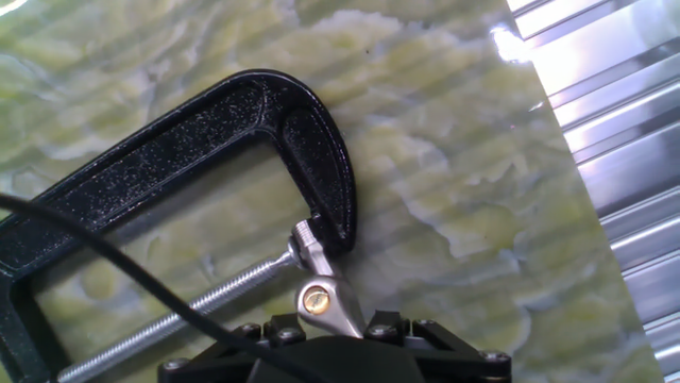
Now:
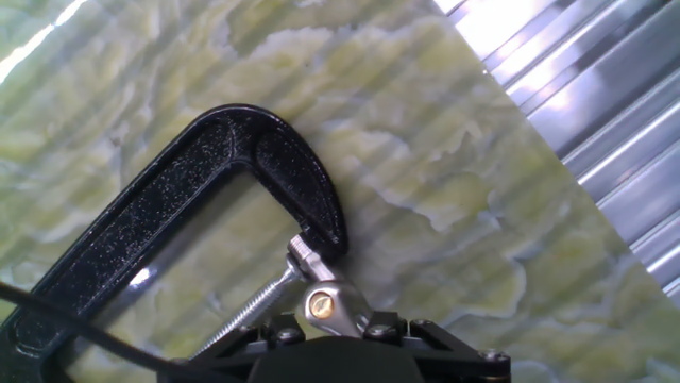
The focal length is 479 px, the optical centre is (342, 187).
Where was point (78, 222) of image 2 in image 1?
[92, 148]
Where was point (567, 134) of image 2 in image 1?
[613, 195]
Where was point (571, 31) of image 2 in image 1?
[646, 90]
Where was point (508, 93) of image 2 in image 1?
[565, 136]
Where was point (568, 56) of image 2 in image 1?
[636, 116]
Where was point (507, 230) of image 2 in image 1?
[525, 275]
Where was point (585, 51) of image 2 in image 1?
[655, 115]
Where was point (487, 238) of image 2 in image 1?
[501, 278]
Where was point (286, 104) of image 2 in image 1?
[334, 86]
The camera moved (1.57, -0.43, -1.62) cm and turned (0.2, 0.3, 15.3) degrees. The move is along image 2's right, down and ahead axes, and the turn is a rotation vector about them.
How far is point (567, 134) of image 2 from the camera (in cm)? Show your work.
In image 1: (613, 195)
Lens distortion: small
Corrected for the turn = (613, 195) rotated by (-0.2, -0.3, -15.3) degrees = (602, 125)
Parallax in x = 602 - 567 = 35 px
Pixels from centre = 602 - 342 = 260 px
Depth = (focal length × move right - pixels from centre × move ahead) / parallax = (479 × 1.57 - 260 × (-1.62)) / 35 = (752.03 - (-421.2)) / 35 = 1173.23 / 35 = 33.5 cm
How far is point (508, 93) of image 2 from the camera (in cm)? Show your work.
In image 1: (565, 136)
Lens distortion: small
Corrected for the turn = (565, 136) rotated by (-0.2, -0.3, -15.3) degrees = (541, 81)
Parallax in x = 541 - 508 = 33 px
Pixels from centre = 541 - 342 = 199 px
Depth = (focal length × move right - pixels from centre × move ahead) / parallax = (479 × 1.57 - 199 × (-1.62)) / 33 = (752.03 - (-322.38)) / 33 = 1074.41 / 33 = 32.6 cm
